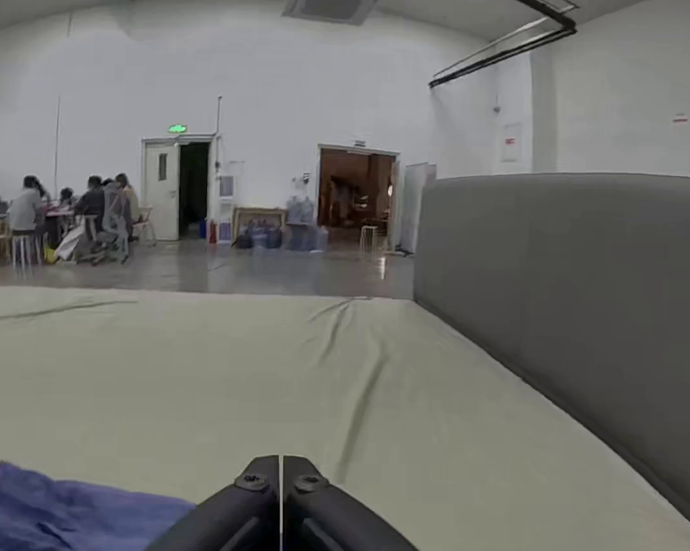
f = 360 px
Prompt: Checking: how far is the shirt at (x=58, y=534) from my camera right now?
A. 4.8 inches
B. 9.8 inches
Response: B.

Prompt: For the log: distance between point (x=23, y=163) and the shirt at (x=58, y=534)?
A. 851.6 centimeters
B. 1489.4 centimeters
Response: A.

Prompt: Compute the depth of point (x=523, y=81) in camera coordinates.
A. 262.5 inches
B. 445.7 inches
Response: A.

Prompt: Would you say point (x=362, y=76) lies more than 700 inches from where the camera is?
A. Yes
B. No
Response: B.

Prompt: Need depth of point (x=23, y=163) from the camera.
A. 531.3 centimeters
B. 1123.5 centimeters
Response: A.

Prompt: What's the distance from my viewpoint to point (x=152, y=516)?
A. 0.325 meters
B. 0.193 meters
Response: A.

